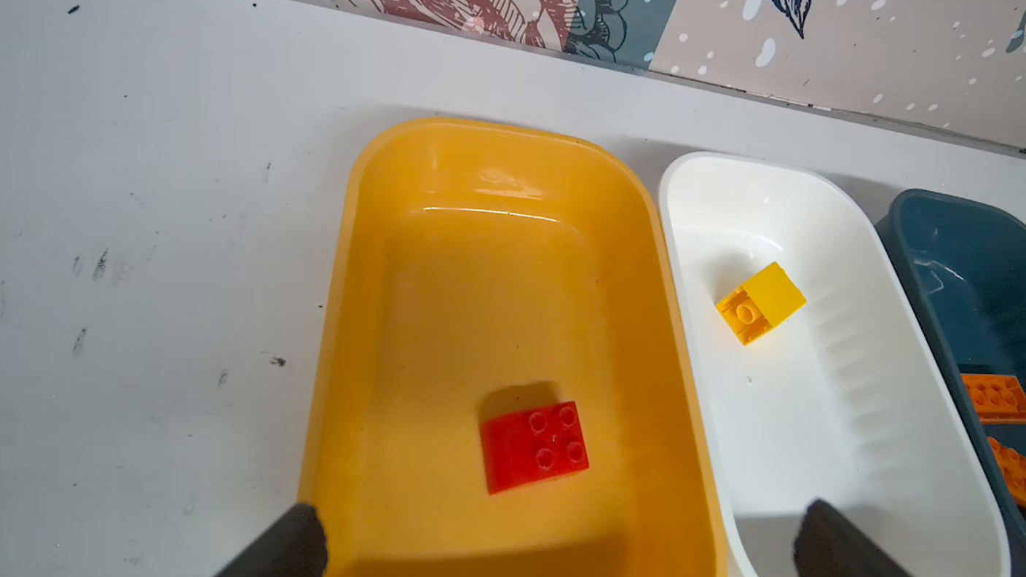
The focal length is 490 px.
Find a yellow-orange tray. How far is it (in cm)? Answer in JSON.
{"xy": [390, 210], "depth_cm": 28.2}
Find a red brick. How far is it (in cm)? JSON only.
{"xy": [535, 445], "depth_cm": 23.9}
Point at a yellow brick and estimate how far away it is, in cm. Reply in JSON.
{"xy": [762, 301], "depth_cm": 31.0}
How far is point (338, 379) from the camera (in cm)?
20.1
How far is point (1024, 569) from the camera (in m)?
0.26
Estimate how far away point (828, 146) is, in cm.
47.7
